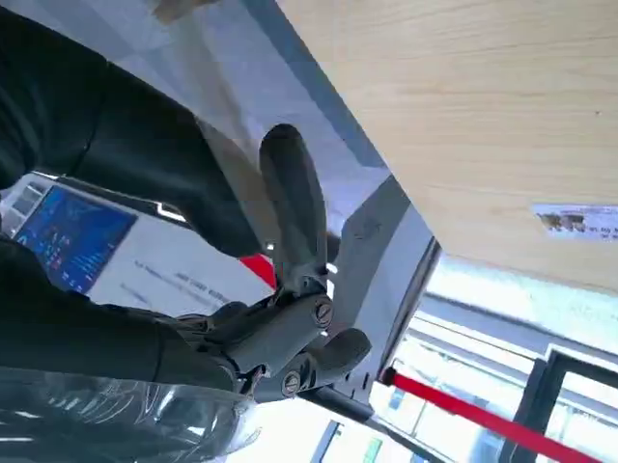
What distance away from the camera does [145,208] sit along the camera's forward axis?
5.740m

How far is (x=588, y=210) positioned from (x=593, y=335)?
285.4 centimetres

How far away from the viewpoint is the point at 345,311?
1.228 m

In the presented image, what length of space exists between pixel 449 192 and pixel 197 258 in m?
4.258

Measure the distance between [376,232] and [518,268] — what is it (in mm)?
824

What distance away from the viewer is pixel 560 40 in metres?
0.230

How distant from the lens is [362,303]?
1.212 m

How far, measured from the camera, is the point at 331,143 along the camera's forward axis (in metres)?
2.114

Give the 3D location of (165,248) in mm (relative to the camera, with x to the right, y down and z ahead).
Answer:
(-1709, 202, 4900)

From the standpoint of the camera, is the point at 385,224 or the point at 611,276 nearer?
the point at 611,276

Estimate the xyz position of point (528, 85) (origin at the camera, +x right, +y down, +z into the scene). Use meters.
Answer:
(0.137, -0.092, 0.265)

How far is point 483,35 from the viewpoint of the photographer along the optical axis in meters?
0.250

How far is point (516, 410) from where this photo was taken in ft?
10.802

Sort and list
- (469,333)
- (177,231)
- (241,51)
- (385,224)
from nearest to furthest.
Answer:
1. (385,224)
2. (241,51)
3. (469,333)
4. (177,231)

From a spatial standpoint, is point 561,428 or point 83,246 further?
point 83,246

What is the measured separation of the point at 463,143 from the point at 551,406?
11.463ft

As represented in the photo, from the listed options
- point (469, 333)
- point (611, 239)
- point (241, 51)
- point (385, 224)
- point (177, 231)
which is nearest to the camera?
point (611, 239)

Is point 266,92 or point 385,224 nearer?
point 385,224

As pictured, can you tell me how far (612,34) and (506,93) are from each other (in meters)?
0.068

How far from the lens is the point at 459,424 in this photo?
3460mm

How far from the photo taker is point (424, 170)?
16.12 inches

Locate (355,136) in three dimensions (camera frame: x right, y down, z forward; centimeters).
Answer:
(21.4, -44.0, 194.5)

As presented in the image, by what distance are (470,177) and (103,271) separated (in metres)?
5.790
